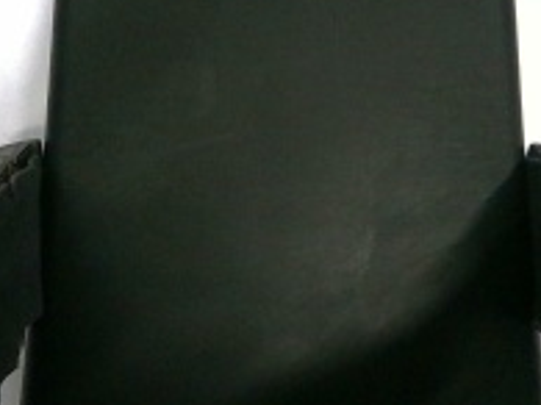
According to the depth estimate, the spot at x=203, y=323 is nine centimetres from the camera.
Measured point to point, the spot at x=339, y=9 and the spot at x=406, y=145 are two centimetres apart.
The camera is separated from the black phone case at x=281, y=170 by nine centimetres.
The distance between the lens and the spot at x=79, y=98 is nine centimetres.
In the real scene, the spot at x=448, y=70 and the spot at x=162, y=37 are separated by four centimetres, point to point.
